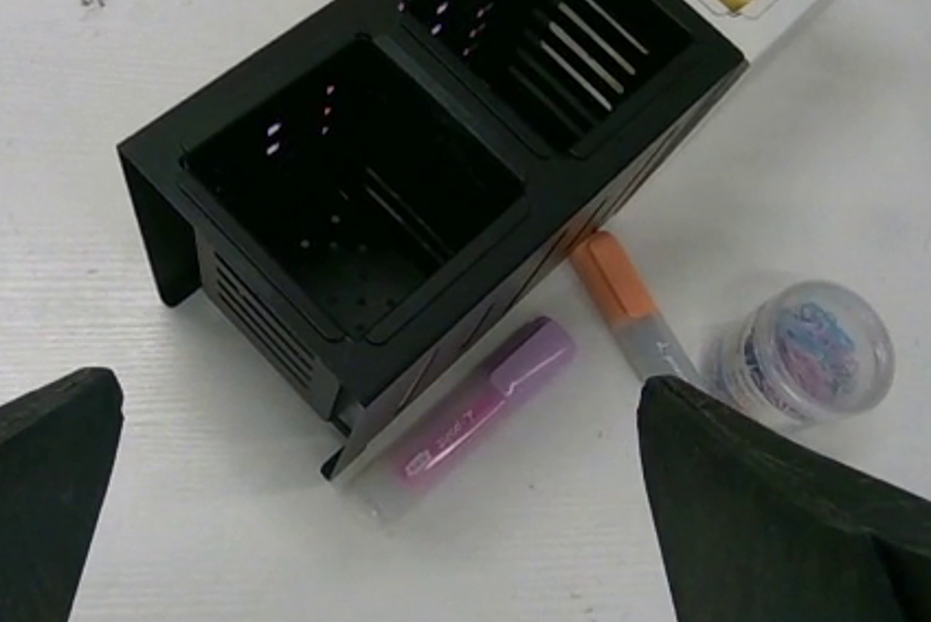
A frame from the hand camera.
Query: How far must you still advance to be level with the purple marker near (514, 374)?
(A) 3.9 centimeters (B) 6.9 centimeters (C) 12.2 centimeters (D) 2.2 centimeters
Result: (C) 12.2 centimeters
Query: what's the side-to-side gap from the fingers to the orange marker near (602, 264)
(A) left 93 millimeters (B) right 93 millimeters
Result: (B) right 93 millimeters
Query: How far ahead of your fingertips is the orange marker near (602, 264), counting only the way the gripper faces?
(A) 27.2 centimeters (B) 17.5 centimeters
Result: (B) 17.5 centimeters
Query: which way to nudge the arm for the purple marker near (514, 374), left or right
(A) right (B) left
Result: (A) right
